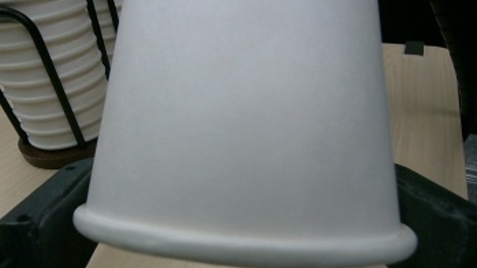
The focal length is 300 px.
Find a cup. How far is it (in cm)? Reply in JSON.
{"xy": [243, 122], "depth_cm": 5.3}
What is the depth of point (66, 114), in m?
0.237
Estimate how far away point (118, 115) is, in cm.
6.3
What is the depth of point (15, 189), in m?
0.242
